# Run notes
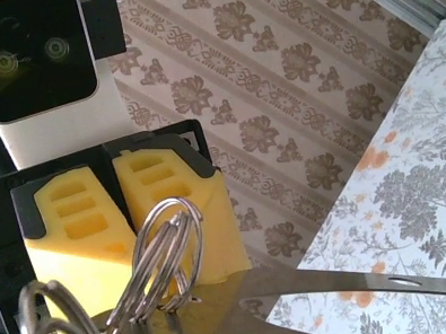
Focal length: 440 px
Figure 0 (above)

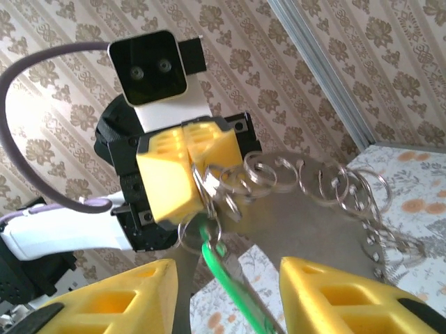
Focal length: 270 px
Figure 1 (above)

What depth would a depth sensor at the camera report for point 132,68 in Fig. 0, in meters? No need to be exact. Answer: Roughly 0.71 metres.
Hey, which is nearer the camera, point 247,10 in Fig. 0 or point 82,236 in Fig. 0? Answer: Point 82,236 in Fig. 0.
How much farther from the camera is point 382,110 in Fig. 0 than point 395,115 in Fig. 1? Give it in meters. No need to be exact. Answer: 0.11 metres.
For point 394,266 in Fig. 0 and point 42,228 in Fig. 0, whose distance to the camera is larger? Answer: Point 394,266 in Fig. 0.
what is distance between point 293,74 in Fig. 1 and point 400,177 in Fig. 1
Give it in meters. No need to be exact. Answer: Roughly 0.40 metres.
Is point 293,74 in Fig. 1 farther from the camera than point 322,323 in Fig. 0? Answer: Yes.
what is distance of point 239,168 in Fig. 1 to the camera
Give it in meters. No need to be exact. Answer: Roughly 0.12 metres.
